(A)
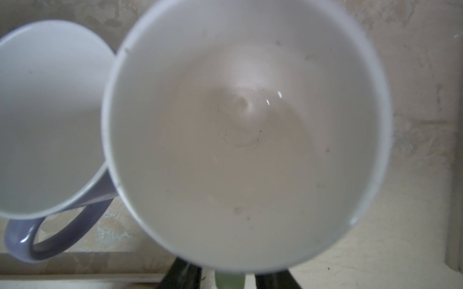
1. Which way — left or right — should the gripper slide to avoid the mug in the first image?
Right
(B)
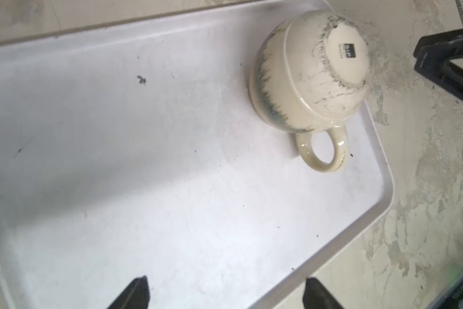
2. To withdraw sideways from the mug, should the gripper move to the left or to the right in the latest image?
Left
